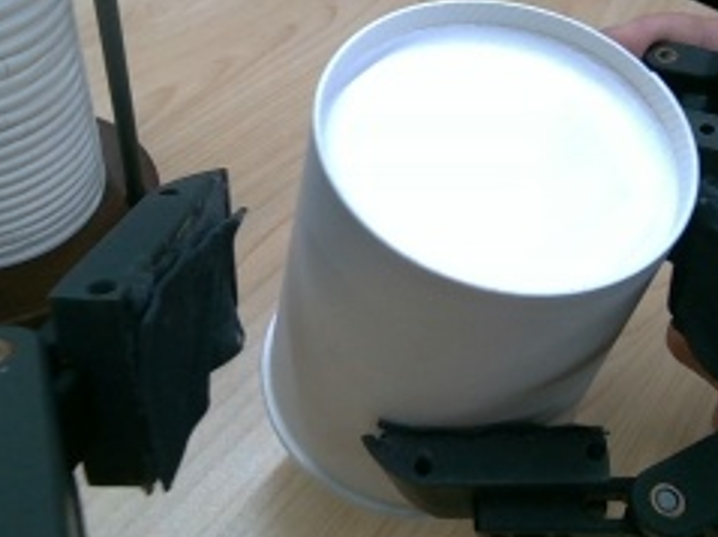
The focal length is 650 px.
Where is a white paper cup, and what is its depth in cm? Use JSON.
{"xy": [503, 175], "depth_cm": 9.8}
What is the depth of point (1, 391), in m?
0.060
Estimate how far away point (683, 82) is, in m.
0.146
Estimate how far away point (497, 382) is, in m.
0.098
